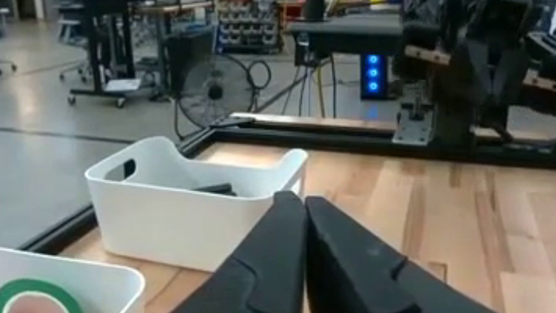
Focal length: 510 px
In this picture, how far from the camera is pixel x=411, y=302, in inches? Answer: Estimated at 2.5 in.
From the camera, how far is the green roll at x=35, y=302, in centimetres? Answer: Estimated at 31.6 cm.
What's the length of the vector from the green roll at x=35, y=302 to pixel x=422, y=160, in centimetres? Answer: It's about 58.3 cm.
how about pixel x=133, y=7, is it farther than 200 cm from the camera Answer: Yes.
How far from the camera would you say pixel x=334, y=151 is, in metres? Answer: About 0.806 m from the camera.
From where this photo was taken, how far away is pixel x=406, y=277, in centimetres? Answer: Around 6.9 cm.
